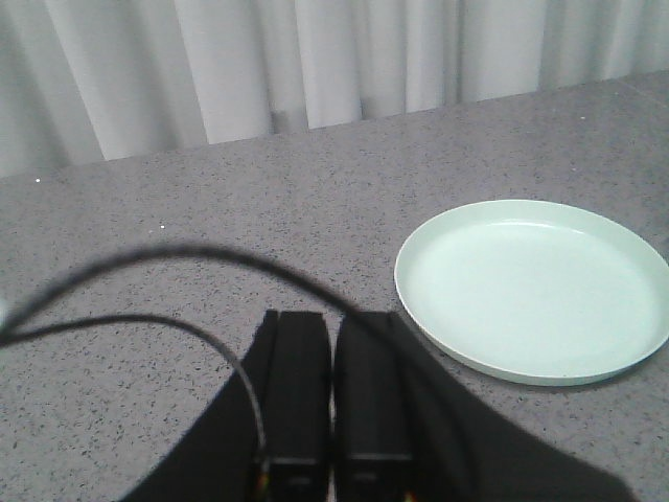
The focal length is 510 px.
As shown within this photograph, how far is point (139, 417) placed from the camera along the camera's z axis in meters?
0.33

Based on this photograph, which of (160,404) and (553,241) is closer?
(160,404)

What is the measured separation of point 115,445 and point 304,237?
22.1cm

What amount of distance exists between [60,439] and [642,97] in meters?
0.68

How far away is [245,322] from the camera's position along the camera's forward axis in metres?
0.39

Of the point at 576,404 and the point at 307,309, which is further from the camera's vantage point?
the point at 307,309

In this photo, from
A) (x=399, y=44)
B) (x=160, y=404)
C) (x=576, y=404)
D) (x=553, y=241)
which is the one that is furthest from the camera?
(x=399, y=44)

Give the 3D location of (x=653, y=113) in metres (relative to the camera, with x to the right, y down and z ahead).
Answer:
(0.357, -0.128, 0.580)

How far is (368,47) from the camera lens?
657 millimetres

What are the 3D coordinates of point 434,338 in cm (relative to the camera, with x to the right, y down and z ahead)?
(6.2, 6.9, 32.2)

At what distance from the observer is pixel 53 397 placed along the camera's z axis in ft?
1.14

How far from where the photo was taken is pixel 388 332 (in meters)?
0.10

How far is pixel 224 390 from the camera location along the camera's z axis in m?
0.08

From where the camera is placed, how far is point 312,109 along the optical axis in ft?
2.13

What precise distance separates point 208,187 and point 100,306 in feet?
0.61

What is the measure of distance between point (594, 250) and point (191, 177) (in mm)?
417

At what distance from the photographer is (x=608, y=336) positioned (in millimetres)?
331

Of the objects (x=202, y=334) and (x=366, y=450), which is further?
(x=202, y=334)

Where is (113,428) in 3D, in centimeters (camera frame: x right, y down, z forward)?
(-13.9, 12.5, 32.3)

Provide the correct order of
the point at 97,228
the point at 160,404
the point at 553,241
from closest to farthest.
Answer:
the point at 160,404 → the point at 553,241 → the point at 97,228

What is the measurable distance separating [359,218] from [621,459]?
279mm

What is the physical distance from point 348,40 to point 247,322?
1.286 ft

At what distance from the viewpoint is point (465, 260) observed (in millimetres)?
407
